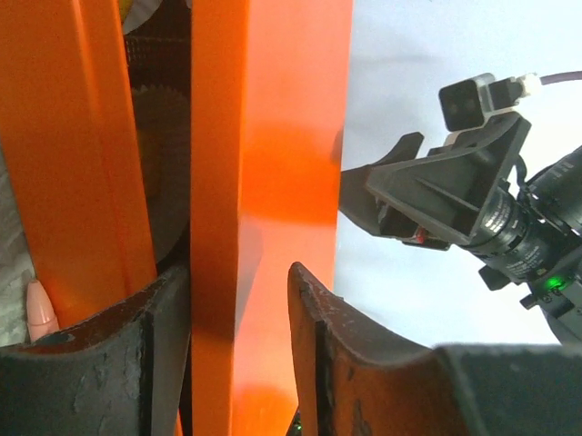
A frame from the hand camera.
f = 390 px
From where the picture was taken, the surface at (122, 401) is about 6.7 cm away.
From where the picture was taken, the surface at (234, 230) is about 11.6 cm away.
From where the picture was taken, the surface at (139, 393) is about 7.6 cm away.
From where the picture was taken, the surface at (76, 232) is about 12.2 cm away.
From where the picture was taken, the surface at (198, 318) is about 12.6 cm away.
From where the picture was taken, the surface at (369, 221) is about 34.3 cm away.
